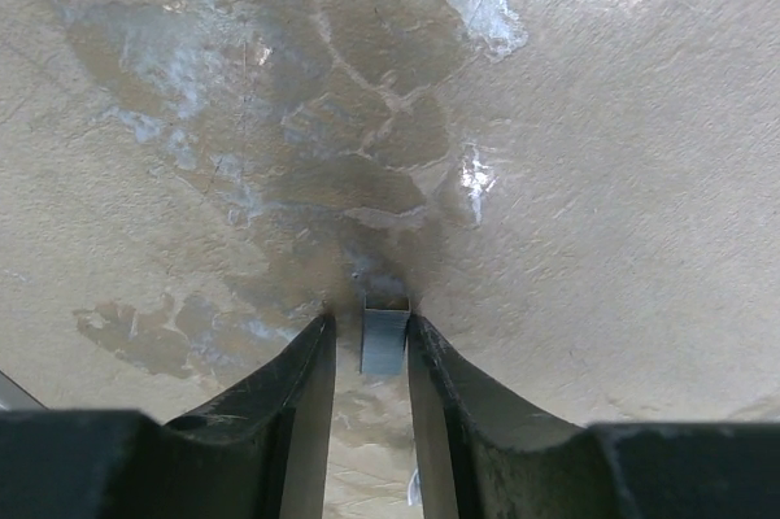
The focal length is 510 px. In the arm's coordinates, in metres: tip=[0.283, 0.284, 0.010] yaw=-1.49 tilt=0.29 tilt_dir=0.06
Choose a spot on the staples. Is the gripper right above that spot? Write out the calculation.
Staples: pixel (384, 339)
Where the gripper would land: (370, 326)
Error right in the image: about 0.004 m
Error up in the image: about -0.003 m
Image right, in the arm's axes = (cos(yaw), sin(yaw)) = (cos(-1.49), sin(-1.49)) = (0.081, -0.997)
Image up, in the arm's axes = (-sin(yaw), cos(yaw)) = (0.997, 0.081)
Move = error right * image right + error up * image up = 0.004 * (0.081, -0.997) + (-0.003) * (0.997, 0.081) = (-0.003, -0.004) m
New position = tip + move = (0.283, 0.284) + (-0.003, -0.004) = (0.280, 0.280) m
Distance to move = sqrt((-0.003)^2 + (-0.004)^2) = 0.005 m
Lined up (within 0.02 m)? 0.005 < 0.02, so yes
